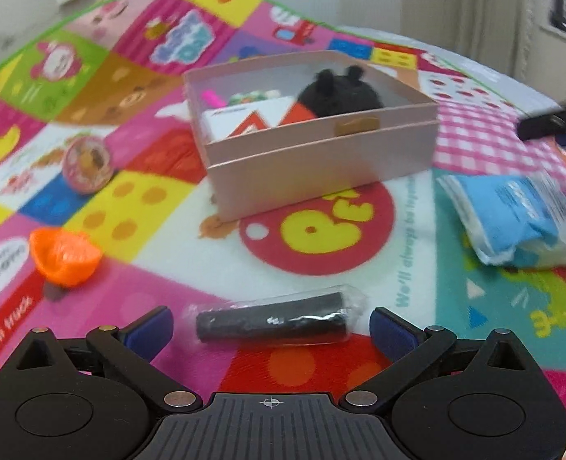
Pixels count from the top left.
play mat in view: 1.
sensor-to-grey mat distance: Grey mat not visible.
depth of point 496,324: 15 centimetres.
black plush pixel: 339,94
